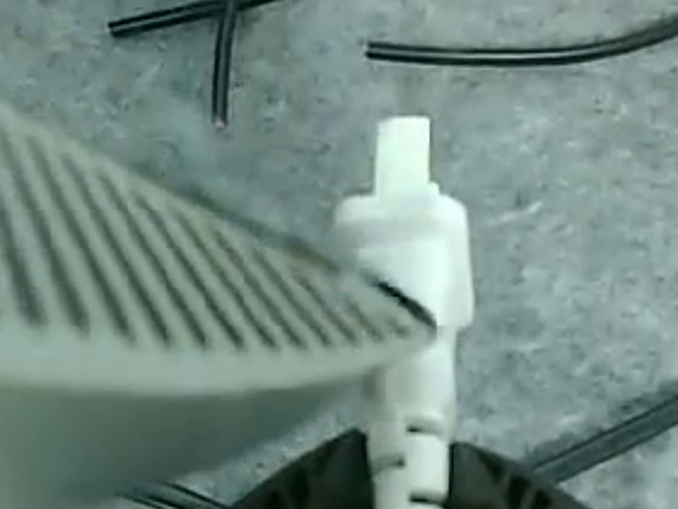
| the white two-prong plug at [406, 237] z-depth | 4 inches |
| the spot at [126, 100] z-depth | 10 inches |
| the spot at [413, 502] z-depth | 5 inches |
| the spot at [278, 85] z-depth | 10 inches |
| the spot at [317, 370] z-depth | 3 inches |
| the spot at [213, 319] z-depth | 3 inches |
